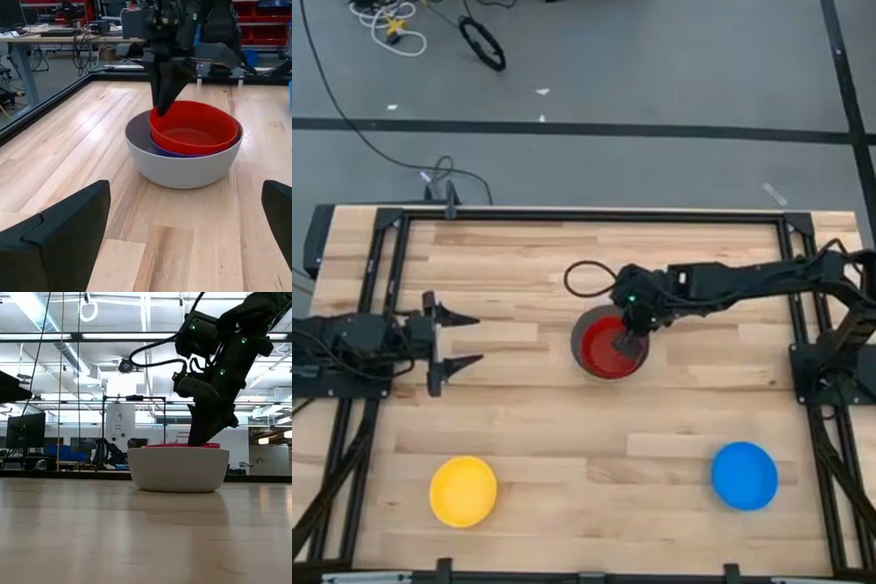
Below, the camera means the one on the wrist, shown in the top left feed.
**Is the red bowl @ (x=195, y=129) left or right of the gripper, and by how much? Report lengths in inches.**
1.4 in right

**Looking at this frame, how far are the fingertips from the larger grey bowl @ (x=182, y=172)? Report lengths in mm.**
around 202 mm

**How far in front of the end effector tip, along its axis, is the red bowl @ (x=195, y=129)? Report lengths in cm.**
around 28.5 cm

